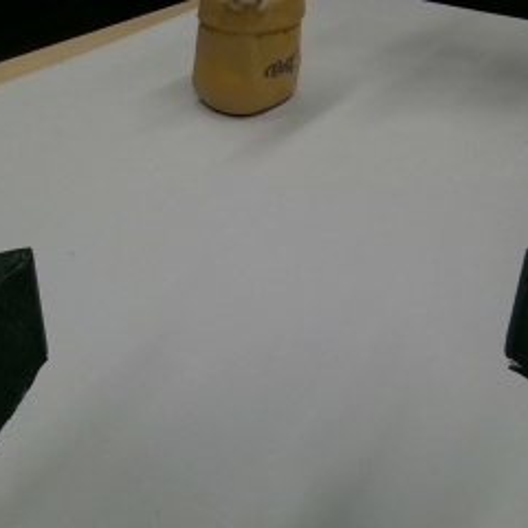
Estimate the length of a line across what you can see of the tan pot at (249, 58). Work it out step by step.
Real size ≈ 7.6 cm
Edges: (196, 51), (299, 61)
Apparent size = √((299 - 196)² + (61 - 51)²) = 103 px
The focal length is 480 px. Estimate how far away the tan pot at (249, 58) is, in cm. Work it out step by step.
Depth = focal length × real size / apparent size = 480 × 7.6 / 103 = 35.4 cm
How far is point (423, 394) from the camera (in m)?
0.192
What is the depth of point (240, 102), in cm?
34.9
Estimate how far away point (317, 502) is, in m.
0.162
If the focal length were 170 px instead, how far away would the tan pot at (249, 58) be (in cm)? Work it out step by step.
Depth = focal length × real size / apparent size = 170 × 7.6 / 103 = 12.5 cm
